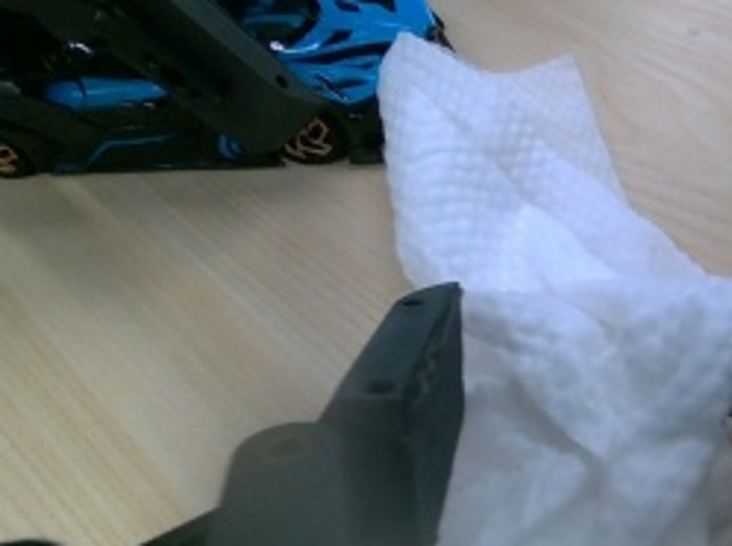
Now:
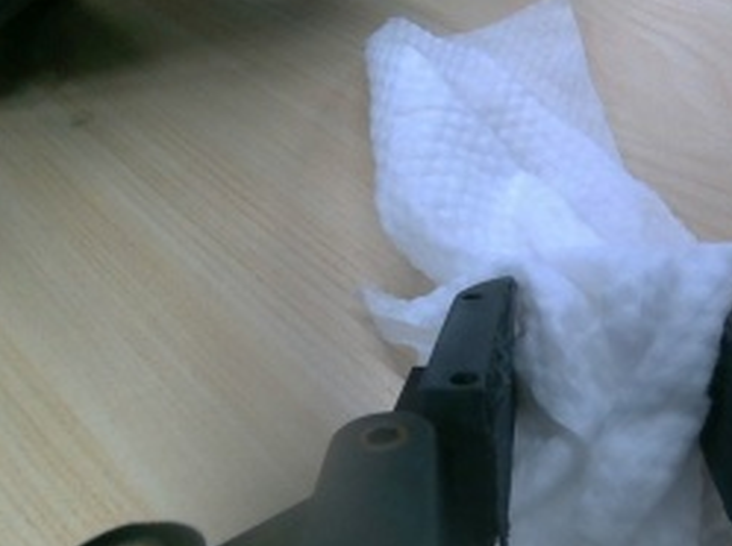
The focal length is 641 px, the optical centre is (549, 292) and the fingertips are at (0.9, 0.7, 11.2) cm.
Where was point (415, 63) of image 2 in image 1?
[422, 105]
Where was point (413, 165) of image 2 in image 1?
[424, 212]
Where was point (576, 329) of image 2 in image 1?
[591, 354]
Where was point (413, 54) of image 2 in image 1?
[419, 96]
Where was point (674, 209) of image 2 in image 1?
[679, 244]
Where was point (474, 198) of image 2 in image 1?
[485, 238]
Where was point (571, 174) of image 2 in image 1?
[579, 212]
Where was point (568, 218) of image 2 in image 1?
[579, 253]
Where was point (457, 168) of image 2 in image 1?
[467, 210]
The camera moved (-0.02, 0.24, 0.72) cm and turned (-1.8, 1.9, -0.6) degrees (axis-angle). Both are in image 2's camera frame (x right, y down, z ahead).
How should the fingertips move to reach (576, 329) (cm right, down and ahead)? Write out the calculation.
Same point in image 1: (591, 354)
Lens distortion: small, but the shift is too small to rely on once the turn is undone
Estimated depth ≈ 8.9 cm
Right of the camera = (x - centre x) * depth / focal length = (576 - 549) * 8.9 / 641 = 0.4 cm
Down from the camera = (y - centre y) * depth / focal length = (329 - 292) * 8.9 / 641 = 0.5 cm
From the fingertips = (right, down, depth) - fingertips = (0.4, 0.5, 8.9) - (0.9, 0.7, 11.2) = (-0.5, -0.2, -2.3) cm
Would closing now pinch that exact spot? yes
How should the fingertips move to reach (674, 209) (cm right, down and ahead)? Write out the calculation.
Same point in image 1: (679, 244)
Lens distortion: small, but the shift is too small to rely on once the turn is undone
Estimated depth ≈ 13.3 cm
Right of the camera = (x - centre x) * depth / focal length = (674 - 549) * 13.3 / 641 = 2.6 cm
Down from the camera = (y - centre y) * depth / focal length = (209 - 292) * 13.3 / 641 = -1.7 cm
From the fingertips = (right, down, depth) - fingertips = (2.6, -1.7, 13.3) - (0.9, 0.7, 11.2) = (1.7, -2.4, 2.1) cm
Would closing now pinch that exact spot? no
